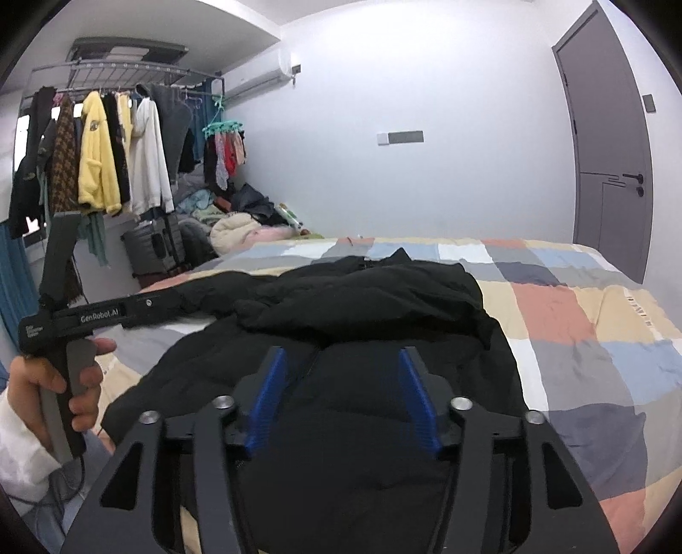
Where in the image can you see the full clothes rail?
(107,149)

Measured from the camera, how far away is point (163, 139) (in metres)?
1.146

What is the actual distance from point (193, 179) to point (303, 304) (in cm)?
198.2

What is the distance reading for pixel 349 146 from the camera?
5.771 feet

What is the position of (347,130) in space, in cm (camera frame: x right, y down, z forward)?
(6.8, -115.4, 171.1)

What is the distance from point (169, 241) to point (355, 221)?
4.713 ft

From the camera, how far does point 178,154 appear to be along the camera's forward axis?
1.259m

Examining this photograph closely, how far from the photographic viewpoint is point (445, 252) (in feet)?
2.686

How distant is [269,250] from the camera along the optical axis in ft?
3.675

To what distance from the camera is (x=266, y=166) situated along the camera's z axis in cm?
204.1

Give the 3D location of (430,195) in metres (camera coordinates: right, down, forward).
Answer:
(0.651, -0.634, 1.698)

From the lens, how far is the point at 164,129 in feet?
3.730

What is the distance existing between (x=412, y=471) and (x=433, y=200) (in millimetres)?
1812

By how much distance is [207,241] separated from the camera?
1860 millimetres

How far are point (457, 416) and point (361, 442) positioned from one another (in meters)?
0.180

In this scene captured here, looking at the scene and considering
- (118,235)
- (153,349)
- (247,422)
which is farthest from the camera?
(118,235)

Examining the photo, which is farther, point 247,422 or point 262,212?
point 262,212

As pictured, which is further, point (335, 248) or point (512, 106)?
point (512, 106)
